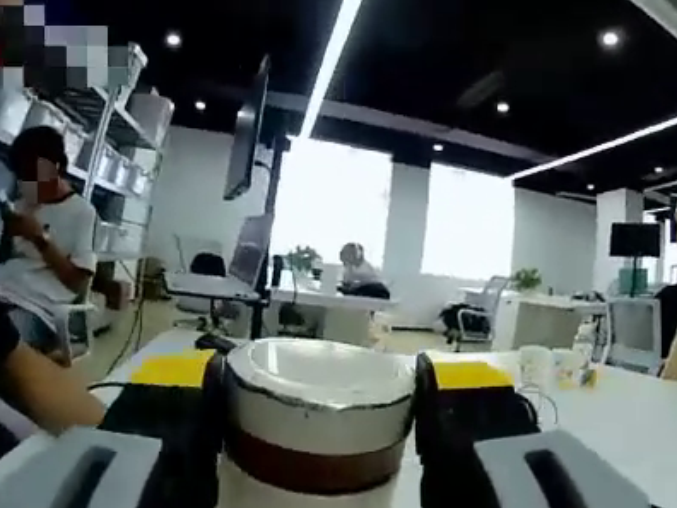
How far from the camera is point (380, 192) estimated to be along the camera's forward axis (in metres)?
4.663

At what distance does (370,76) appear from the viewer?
10.977 feet

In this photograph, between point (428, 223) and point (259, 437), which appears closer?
point (259, 437)

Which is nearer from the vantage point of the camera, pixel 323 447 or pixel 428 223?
pixel 323 447

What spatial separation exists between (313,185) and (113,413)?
451.4 cm

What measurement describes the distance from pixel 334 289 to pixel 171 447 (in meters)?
2.387

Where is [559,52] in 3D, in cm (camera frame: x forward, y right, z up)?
(234.8, 200.1, 164.7)

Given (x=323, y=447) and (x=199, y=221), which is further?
(x=199, y=221)

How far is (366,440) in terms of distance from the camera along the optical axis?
0.080 m

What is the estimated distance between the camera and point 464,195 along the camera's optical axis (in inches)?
191.71

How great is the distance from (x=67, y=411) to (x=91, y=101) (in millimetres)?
2295

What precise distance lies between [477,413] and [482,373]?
0.019 m

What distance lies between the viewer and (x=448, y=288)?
4.547 m

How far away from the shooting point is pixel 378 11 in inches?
93.64

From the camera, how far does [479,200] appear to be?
4.894 meters

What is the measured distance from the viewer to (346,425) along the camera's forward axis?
0.078 m

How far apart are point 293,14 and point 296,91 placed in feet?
4.045

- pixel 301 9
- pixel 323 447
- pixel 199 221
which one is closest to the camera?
pixel 323 447

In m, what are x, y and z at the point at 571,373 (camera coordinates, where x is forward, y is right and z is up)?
(0.716, 0.569, -0.317)

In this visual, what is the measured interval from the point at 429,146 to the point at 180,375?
5.223 meters

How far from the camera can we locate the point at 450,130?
164.05 inches

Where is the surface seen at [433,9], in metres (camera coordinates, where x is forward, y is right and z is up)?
(2.256, 0.785, 1.854)

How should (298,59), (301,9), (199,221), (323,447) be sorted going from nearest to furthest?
1. (323,447)
2. (301,9)
3. (298,59)
4. (199,221)
